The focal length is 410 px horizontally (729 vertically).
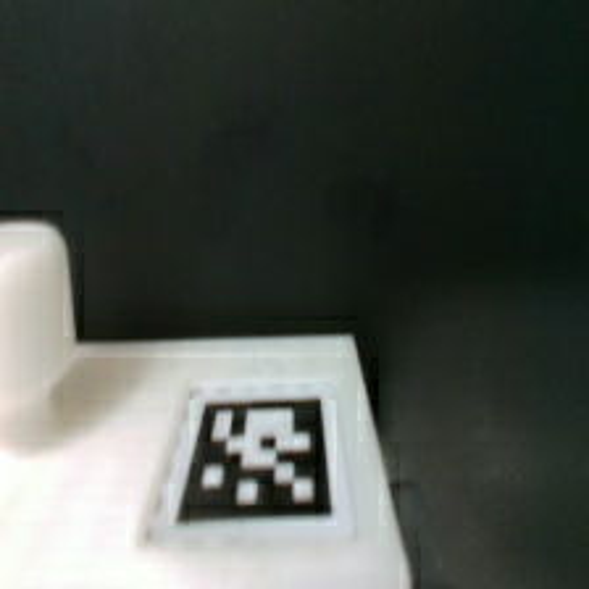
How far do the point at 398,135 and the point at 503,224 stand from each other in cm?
2.6

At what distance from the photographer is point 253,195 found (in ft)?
0.289

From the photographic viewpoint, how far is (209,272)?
90 mm

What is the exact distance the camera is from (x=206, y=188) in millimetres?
88

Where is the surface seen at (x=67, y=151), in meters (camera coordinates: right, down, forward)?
(-0.048, -0.016, 0.086)

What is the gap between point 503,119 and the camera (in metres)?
0.086

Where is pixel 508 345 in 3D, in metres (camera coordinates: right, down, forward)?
(0.047, 0.007, 0.094)

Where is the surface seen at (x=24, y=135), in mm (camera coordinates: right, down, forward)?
(-56, -18, 86)

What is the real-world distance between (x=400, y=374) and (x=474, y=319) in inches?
0.69

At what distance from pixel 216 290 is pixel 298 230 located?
19 millimetres

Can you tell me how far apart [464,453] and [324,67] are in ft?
0.195

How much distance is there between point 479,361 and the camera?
0.309 ft

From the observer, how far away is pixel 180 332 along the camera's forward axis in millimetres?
93

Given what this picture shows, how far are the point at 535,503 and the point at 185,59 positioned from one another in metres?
0.098

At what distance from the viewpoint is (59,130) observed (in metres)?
0.086

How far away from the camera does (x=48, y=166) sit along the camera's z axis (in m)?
0.087

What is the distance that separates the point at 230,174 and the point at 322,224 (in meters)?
0.020

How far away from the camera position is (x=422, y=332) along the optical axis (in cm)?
9.3
